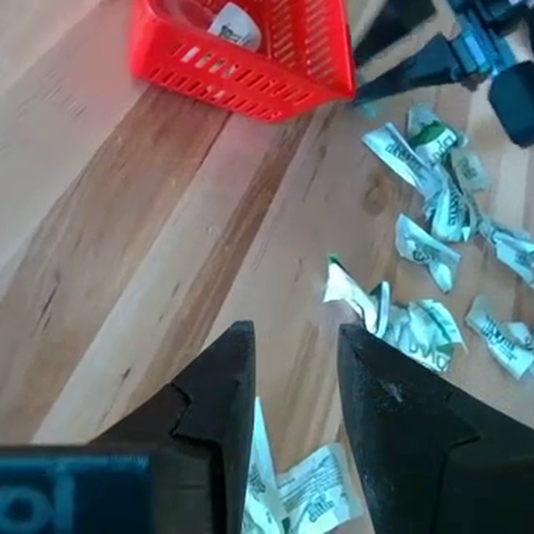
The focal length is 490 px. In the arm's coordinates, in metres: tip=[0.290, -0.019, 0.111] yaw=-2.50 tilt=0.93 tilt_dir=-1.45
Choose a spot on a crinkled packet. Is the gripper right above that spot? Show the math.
Crinkled packet: at (422, 250)
Spot straight below the gripper: (122, 410)
Offset right in the image ≈ 0.191 m
Offset up in the image ≈ 0.118 m
Image right, in the arm's axes = (cos(yaw), sin(yaw)) = (cos(-2.50), sin(-2.50)) = (-0.801, -0.598)
Image up, in the arm's axes = (-sin(yaw), cos(yaw)) = (0.598, -0.801)
Move = offset right · image right + offset up · image up = 0.191 · (-0.801, -0.598) + 0.118 · (0.598, -0.801) = (-0.082, -0.209) m
New position = tip + move = (0.290, -0.019) + (-0.082, -0.209) = (0.208, -0.228) m
Distance to move = √((-0.082)² + (-0.209)²) = 0.225 m
Lined up (within 0.02 m)? 0.225 ≥ 0.02, so no
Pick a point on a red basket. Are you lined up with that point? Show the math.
Red basket: at (270, 84)
Spot straight below the gripper: (122, 410)
Offset right in the image ≈ 0.039 m
Offset up in the image ≈ 0.152 m
Image right, in the arm's axes = (cos(yaw), sin(yaw)) = (cos(-2.50), sin(-2.50)) = (-0.801, -0.598)
Image up, in the arm's axes = (-sin(yaw), cos(yaw)) = (0.598, -0.801)
Move = offset right · image right + offset up · image up = 0.039 · (-0.801, -0.598) + 0.152 · (0.598, -0.801) = (0.060, -0.145) m
New position = tip + move = (0.290, -0.019) + (0.060, -0.145) = (0.350, -0.164) m
Distance to move = √(0.060² + (-0.145)²) = 0.157 m
Lined up (within 0.02 m)? 0.157 ≥ 0.02, so no
